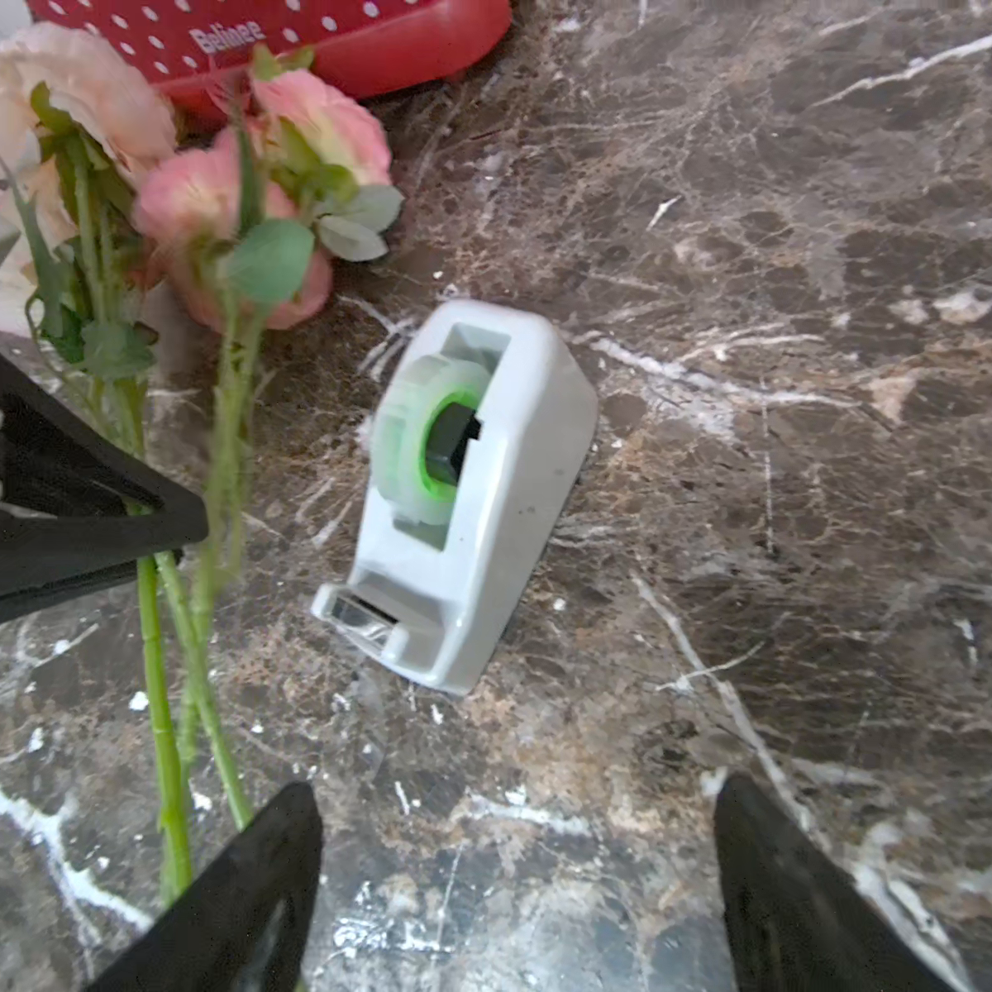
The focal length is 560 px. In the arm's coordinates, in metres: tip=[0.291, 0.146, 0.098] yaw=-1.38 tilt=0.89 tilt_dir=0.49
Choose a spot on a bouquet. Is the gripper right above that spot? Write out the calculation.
Bouquet: pixel (234, 218)
Going straight down, the gripper lands at: (615, 773)
Offset right in the image ≈ -0.128 m
Offset up in the image ≈ 0.187 m
Image right, in the arm's axes = (cos(yaw), sin(yaw)) = (cos(-1.38), sin(-1.38)) = (0.190, -0.982)
Image up, in the arm's axes = (-sin(yaw), cos(yaw)) = (0.982, 0.190)
Move = offset right × image right + offset up × image up = -0.128 × (0.190, -0.982) + 0.187 × (0.982, 0.190) = (0.159, 0.161) m
New position = tip + move = (0.291, 0.146) + (0.159, 0.161) = (0.450, 0.307) m
Length of the move = √(0.159² + 0.161²) = 0.226 m
Lined up (within 0.02 m)? 0.226 ≥ 0.02, so no
